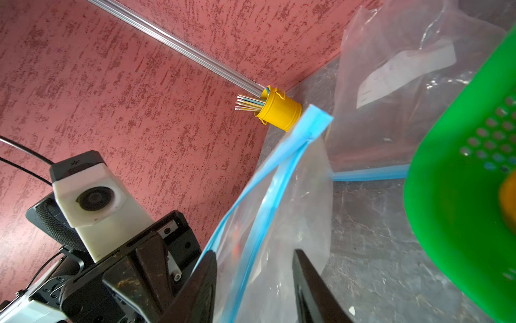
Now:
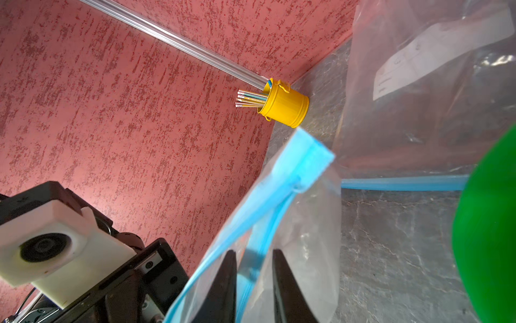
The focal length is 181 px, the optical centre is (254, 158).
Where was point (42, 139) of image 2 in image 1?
[40, 131]
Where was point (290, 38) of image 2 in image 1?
[286, 51]
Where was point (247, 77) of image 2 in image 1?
[244, 84]
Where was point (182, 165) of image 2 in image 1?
[179, 163]
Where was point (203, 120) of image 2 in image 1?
[201, 122]
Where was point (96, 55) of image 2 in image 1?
[101, 53]
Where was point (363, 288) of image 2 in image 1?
[346, 261]
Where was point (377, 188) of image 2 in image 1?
[358, 179]
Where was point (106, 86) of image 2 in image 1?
[108, 83]
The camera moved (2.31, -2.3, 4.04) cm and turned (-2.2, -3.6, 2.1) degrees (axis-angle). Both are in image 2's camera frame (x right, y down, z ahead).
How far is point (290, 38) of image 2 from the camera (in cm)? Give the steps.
Match in image 1: (286, 51)
Lens distortion: small, but non-square pixels can throw off triangulation
Estimated depth ~ 50.1 cm
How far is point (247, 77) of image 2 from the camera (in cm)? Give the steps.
Match in image 1: (244, 84)
Lens distortion: small, but non-square pixels can throw off triangulation
Estimated depth ~ 72.4 cm
